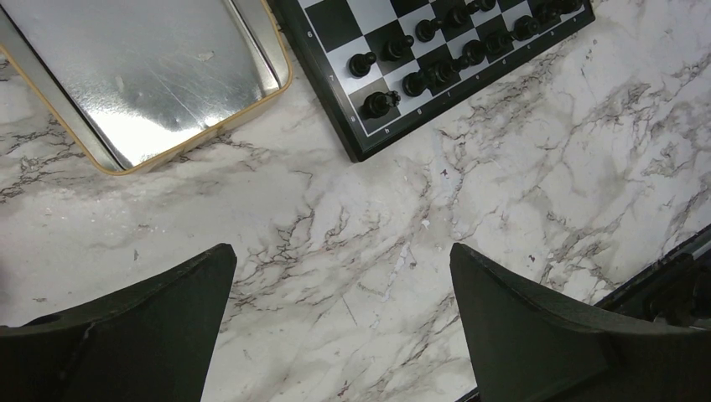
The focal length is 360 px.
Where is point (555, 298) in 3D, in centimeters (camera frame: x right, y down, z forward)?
(4.8, 2.3, 8.9)

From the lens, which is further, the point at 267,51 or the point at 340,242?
the point at 340,242

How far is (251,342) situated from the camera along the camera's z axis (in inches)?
10.48

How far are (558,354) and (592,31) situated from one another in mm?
414

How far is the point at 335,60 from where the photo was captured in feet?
0.833

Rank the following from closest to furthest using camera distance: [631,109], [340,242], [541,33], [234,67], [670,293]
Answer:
[234,67]
[340,242]
[541,33]
[631,109]
[670,293]

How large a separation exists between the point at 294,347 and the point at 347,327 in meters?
0.044

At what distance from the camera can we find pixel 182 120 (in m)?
0.233

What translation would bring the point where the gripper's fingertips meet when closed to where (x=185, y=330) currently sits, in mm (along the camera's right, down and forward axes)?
(-43, 18, -44)

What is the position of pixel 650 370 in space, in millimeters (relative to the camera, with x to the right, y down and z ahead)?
(41, 24, 51)

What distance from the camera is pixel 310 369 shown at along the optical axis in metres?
0.285

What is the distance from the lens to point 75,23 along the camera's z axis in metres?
0.208

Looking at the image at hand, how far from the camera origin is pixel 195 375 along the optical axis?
0.113 m

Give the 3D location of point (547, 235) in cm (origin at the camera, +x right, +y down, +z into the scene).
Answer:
(19.3, 3.1, 37.0)

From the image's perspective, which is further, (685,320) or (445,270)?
(685,320)

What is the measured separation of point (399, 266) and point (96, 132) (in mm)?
233

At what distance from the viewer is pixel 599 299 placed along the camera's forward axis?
16.14 inches

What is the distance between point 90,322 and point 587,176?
43.4 centimetres

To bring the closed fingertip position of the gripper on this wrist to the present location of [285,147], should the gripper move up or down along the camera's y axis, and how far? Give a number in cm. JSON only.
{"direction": "up", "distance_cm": 6.0}

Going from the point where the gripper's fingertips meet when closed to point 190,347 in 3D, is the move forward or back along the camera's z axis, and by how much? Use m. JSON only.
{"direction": "back", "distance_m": 0.040}

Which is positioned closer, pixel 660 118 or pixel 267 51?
pixel 267 51

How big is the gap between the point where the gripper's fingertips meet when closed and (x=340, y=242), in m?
0.137

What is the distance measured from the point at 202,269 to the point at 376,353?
0.226 m

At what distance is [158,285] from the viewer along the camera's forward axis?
0.317 feet

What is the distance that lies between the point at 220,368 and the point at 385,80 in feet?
0.791

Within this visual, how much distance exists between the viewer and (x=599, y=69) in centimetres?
37.7

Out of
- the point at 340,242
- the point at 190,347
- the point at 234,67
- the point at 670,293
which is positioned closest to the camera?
the point at 190,347
